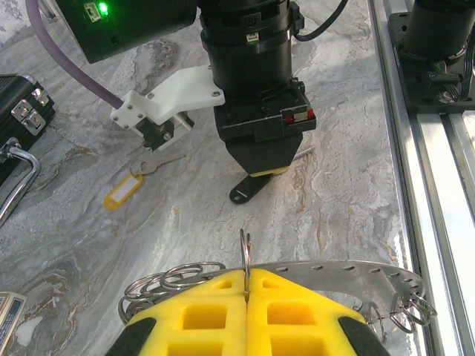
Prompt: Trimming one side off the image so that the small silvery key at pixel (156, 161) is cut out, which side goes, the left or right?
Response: left

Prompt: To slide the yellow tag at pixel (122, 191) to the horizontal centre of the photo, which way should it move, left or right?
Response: right

